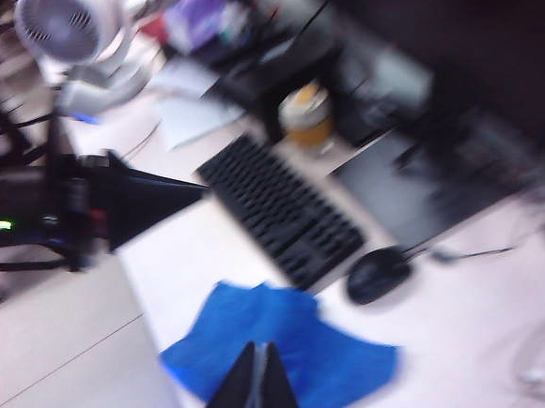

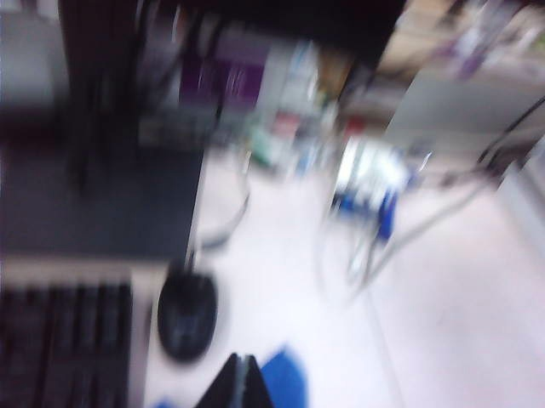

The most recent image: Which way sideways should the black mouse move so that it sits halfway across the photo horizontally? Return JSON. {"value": "right"}
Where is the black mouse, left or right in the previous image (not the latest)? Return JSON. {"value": "right"}
